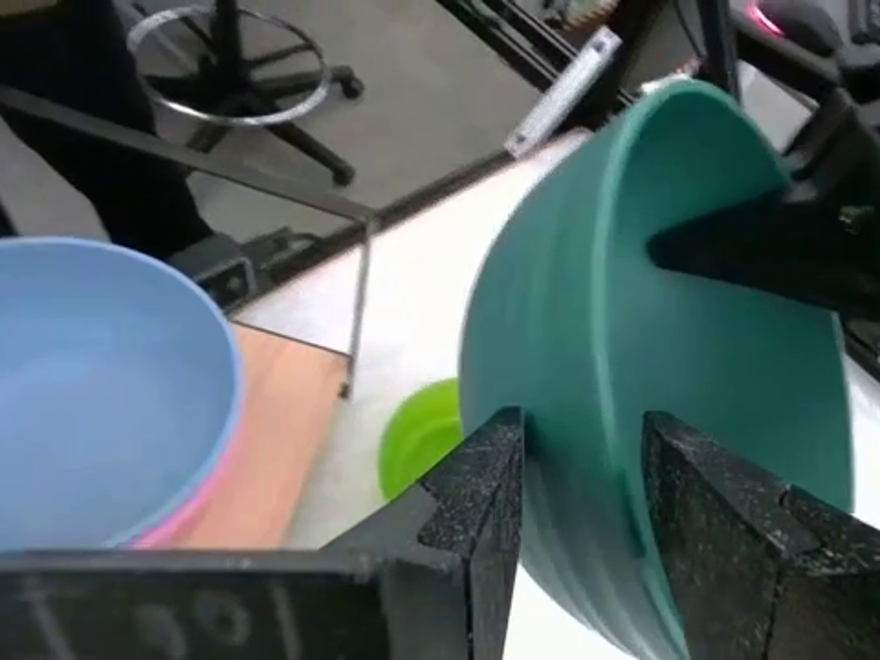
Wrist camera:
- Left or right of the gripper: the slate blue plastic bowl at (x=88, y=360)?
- Left
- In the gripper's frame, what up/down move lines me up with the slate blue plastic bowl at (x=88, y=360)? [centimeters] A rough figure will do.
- 6 centimeters down
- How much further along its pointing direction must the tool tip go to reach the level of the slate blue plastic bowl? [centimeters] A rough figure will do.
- 16 centimeters
